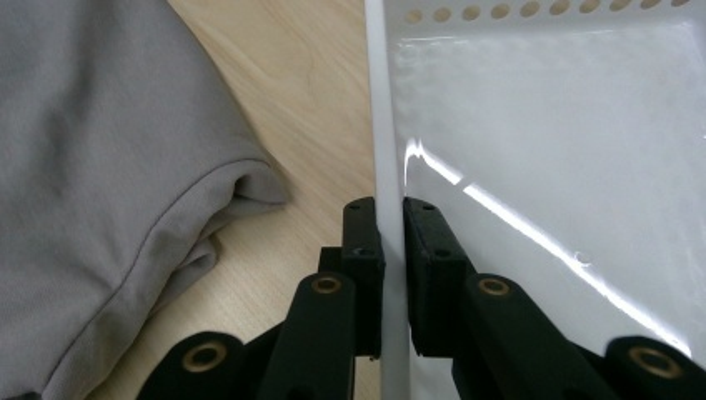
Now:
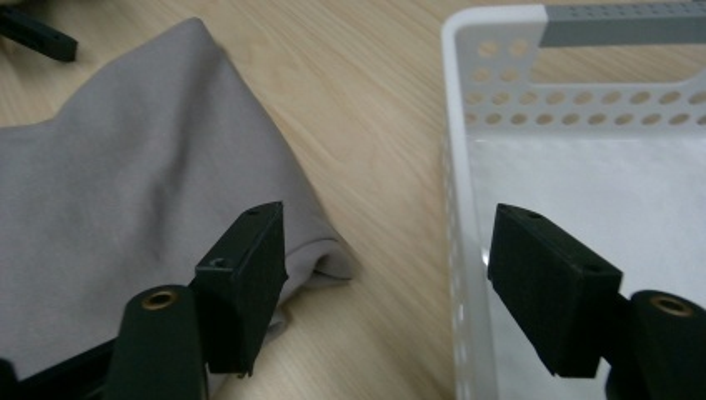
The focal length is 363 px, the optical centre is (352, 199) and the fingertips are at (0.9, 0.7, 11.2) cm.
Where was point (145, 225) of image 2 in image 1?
[40, 159]
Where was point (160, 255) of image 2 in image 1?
[62, 191]
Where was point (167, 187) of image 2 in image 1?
[67, 116]
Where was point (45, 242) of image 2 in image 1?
out of view
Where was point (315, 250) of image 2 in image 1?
[233, 172]
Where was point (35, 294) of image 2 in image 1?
out of view
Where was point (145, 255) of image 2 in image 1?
[42, 192]
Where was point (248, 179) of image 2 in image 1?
[164, 101]
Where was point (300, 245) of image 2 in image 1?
[215, 167]
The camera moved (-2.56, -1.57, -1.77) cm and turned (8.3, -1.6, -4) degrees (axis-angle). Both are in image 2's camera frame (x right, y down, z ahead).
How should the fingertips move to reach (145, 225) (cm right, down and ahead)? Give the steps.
Same point in image 1: (40, 159)
Lens distortion: small
With the camera's turn undone = (40, 159) rotated by (-8.3, 1.6, 4) degrees = (62, 191)
Disparity in x = 62 - 145 = -83 px
Pixels from centre = 62 - 352 = -290 px
Depth = (focal length * move right - pixels from centre * move ahead) / disparity = (363 * (-2.56) - (-290) * (-1.77)) / (-83) = (-929.28 - 513.3) / (-83) = -1442.58 / (-83) = 17.4 cm
Right of the camera = (x - centre x) * depth / focal length = (145 - 352) * 17.4 / 363 = -9.9 cm
Down from the camera = (y - centre y) * depth / focal length = (225 - 199) * 17.4 / 363 = 1.2 cm
From the fingertips = (right, down, depth) - fingertips = (-9.9, 1.2, 17.4) - (0.9, 0.7, 11.2) = (-10.8, 0.5, 6.2) cm
Would closing now pinch that exact spot? no
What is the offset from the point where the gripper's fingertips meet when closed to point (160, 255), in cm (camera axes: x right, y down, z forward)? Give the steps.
Same point in image 1: (62, 191)
Lens distortion: small
With the camera's turn undone = (62, 191) rotated by (-8.3, 1.6, 4) degrees = (77, 224)
Disparity in x = 77 - 160 = -83 px
Pixels from centre = 77 - 352 = -275 px
Depth = (focal length * move right - pixels from centre * move ahead) / disparity = (363 * (-2.56) - (-275) * (-1.77)) / (-83) = (-929.28 - 486.75) / (-83) = -1416.03 / (-83) = 17.1 cm
Right of the camera = (x - centre x) * depth / focal length = (160 - 352) * 17.1 / 363 = -9.0 cm
Down from the camera = (y - centre y) * depth / focal length = (255 - 199) * 17.1 / 363 = 2.6 cm
From the fingertips = (right, down, depth) - fingertips = (-9.0, 2.6, 17.1) - (0.9, 0.7, 11.2) = (-9.9, 1.9, 5.9) cm
Would closing now pinch that exact spot? no
